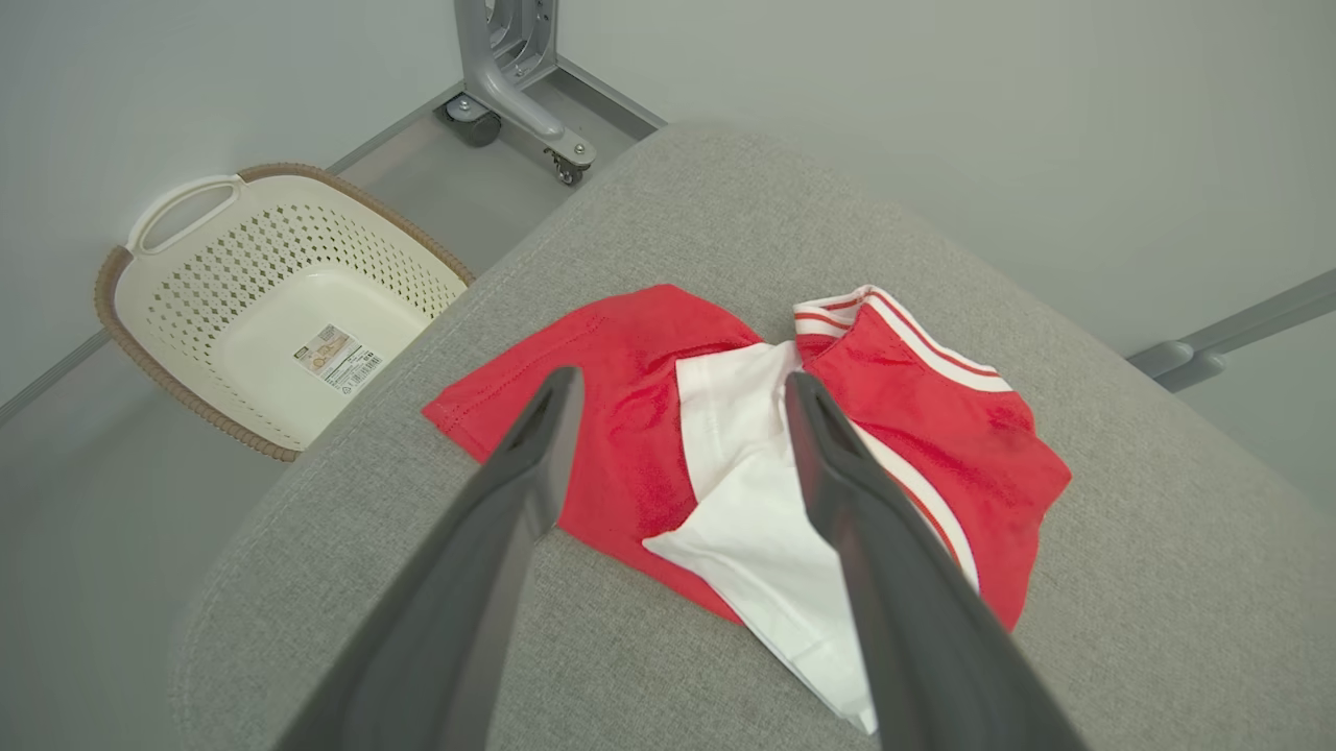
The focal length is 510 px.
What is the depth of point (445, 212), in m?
0.692
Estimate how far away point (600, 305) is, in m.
0.261
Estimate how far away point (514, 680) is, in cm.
19.5
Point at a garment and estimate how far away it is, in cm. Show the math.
Position in the image: (930, 417)
Edge pixels: (845, 296), (1037, 542)
Span in pixels = sqrt((1037 - 845)**2 + (542 - 296)**2) = 312 px
True span ~ 14.1 cm
Distance = focal length * true span / span in pixels = 510 * 14.1 / 312 = 23.0 cm
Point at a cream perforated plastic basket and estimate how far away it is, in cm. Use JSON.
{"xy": [188, 314], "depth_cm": 47.6}
